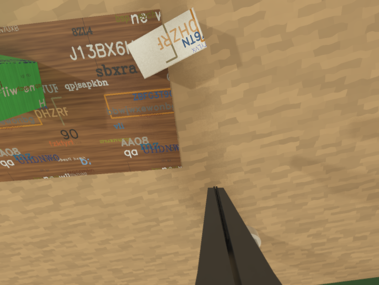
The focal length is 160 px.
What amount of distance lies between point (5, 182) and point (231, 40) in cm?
48.7

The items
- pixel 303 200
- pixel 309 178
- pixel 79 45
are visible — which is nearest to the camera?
pixel 79 45

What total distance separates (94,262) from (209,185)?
0.415 m

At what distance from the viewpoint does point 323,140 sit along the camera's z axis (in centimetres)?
29.0

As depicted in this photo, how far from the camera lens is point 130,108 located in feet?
0.848

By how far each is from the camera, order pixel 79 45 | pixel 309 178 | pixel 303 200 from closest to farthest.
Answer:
pixel 79 45 < pixel 309 178 < pixel 303 200

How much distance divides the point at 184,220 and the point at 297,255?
0.342 m

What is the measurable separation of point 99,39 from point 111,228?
15.47 inches

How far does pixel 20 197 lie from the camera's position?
0.346 meters

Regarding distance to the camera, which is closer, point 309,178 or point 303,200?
point 309,178

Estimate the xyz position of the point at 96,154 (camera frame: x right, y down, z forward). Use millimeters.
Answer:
(-168, 21, 297)

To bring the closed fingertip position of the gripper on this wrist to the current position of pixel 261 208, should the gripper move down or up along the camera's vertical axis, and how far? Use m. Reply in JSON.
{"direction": "down", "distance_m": 0.107}

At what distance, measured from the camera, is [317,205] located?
363 mm

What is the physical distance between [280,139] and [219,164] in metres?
0.115

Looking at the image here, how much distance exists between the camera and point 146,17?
0.674 ft

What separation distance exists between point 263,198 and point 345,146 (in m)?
0.175

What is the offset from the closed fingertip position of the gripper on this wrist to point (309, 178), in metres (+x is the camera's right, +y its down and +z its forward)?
(0.221, 0.030, 0.198)

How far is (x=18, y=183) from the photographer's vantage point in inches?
12.95

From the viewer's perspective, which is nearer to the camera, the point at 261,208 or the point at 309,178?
the point at 309,178

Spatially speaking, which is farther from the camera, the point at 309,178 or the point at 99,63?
the point at 309,178

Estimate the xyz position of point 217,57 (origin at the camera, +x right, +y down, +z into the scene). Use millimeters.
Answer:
(39, -118, 229)

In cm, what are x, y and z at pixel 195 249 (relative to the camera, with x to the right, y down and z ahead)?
(1.6, 28.3, 43.6)

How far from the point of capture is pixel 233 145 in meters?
0.293

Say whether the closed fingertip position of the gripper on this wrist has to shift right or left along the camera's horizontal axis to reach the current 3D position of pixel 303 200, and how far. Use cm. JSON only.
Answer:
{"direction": "right", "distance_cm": 22.7}

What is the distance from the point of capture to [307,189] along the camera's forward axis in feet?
1.122

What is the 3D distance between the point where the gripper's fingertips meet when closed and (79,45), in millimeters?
254

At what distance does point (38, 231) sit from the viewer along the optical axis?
1.304 feet
